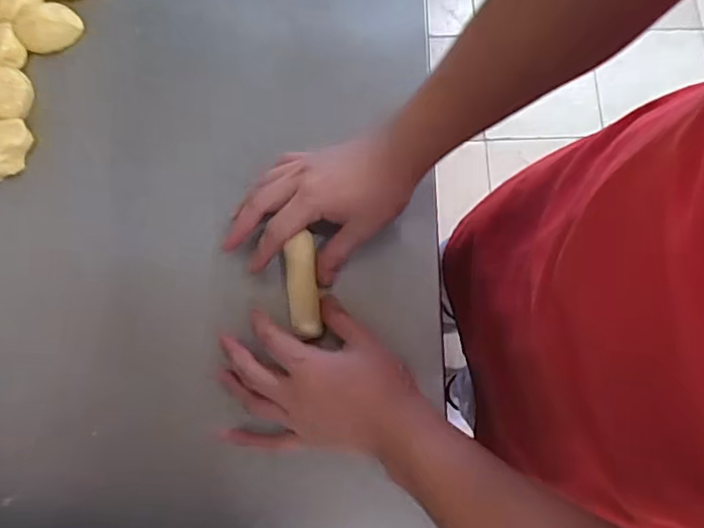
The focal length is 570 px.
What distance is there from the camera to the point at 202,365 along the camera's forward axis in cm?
51.7

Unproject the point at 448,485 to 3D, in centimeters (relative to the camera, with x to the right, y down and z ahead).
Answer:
(6.2, 14.2, 37.0)

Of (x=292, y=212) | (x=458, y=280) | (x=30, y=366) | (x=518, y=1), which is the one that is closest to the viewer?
(x=518, y=1)

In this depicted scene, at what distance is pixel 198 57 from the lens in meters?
0.57

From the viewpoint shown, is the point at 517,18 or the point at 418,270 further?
the point at 418,270

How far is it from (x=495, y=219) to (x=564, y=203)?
0.460 ft

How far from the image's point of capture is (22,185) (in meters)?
0.54

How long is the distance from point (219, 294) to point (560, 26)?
1.169 ft

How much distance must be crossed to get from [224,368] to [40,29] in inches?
14.69

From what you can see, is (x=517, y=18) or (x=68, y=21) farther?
(x=68, y=21)

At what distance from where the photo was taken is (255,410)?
0.46m

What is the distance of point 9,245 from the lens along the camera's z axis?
0.52 metres

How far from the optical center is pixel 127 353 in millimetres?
516

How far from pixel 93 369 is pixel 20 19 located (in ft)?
1.12

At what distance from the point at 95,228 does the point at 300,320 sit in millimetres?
220

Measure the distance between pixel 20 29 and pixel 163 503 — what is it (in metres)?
0.46

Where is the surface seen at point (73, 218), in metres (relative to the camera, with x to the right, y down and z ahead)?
(-0.261, -0.043, 0.536)

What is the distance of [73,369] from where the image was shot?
20.05 inches

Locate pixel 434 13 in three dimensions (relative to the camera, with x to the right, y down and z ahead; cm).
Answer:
(23.7, -71.4, 160.8)

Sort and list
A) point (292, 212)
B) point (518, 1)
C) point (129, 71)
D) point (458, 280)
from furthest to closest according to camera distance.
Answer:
point (458, 280) → point (129, 71) → point (292, 212) → point (518, 1)

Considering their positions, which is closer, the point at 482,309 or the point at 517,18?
the point at 517,18

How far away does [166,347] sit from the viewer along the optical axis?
1.705 ft

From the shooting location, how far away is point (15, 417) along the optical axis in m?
0.49
